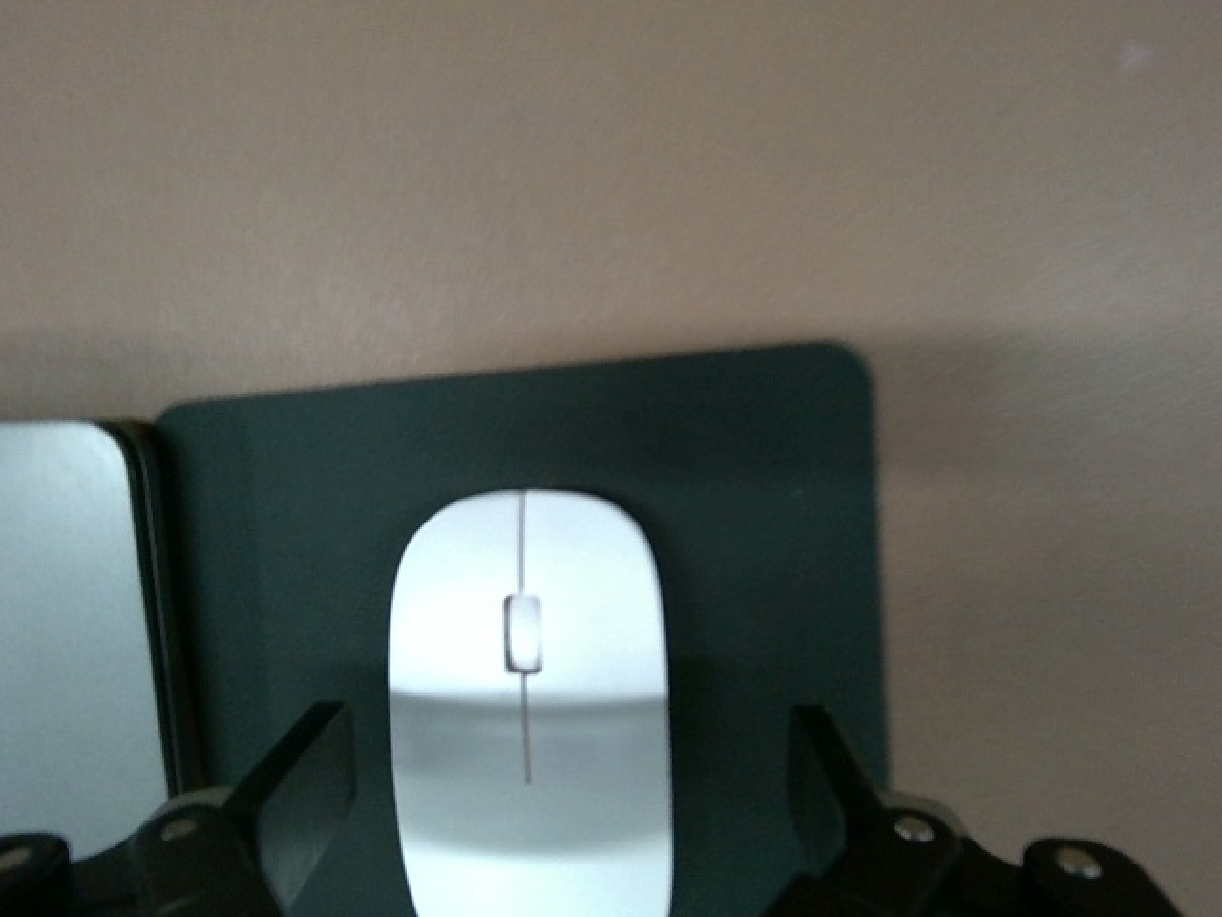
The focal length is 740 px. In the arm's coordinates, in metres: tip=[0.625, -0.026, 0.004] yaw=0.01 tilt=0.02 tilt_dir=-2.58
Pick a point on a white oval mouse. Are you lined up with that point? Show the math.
White oval mouse: pixel (529, 709)
Spot straight below the gripper: (570, 746)
Gap right in the image ≈ -0.008 m
Gap up in the image ≈ 0.013 m
Image right, in the arm's axes = (cos(yaw), sin(yaw)) = (cos(0.01), sin(0.01)) = (1.000, 0.010)
Image up, in the arm's axes = (-sin(yaw), cos(yaw)) = (-0.010, 1.000)
Move = gap right × image right + gap up × image up = -0.008 × (1.000, 0.010) + 0.013 × (-0.010, 1.000) = (-0.008, 0.013) m
Target = tip + move = (0.625, -0.026) + (-0.008, 0.013) = (0.617, -0.013) m
Length of the move = √((-0.008)² + 0.013²) = 0.015 m
Lined up (within 0.02 m)? 0.015 < 0.02, so yes
